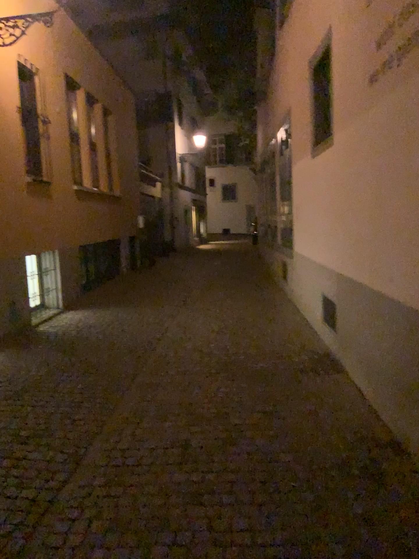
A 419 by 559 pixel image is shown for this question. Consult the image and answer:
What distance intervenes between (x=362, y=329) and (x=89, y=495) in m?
2.48

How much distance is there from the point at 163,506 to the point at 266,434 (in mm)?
957

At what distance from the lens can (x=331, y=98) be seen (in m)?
4.43

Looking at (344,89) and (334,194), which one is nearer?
(344,89)

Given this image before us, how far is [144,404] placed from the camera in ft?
12.7

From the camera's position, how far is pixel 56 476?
2.84 m

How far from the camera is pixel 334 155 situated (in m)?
4.47

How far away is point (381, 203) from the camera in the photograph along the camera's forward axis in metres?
3.20

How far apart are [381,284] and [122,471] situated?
2.16 m

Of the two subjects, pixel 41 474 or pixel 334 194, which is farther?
pixel 334 194

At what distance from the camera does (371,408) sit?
3498mm

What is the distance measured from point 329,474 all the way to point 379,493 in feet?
0.98

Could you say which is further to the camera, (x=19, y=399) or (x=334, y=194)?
(x=334, y=194)

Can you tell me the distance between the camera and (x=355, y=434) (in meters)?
3.09

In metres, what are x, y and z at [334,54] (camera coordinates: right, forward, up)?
(1.18, 4.34, 2.06)

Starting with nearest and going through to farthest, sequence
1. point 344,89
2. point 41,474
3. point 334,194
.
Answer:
1. point 41,474
2. point 344,89
3. point 334,194

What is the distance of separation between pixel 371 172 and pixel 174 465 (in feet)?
8.13

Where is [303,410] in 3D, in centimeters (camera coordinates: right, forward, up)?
(72, 352, -104)

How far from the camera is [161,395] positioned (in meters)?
4.05

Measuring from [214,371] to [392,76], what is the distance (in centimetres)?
300

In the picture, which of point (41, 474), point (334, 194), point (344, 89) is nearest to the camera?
point (41, 474)

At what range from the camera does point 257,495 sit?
2510 millimetres

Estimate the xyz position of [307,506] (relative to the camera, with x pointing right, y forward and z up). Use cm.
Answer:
(51, 238, -120)
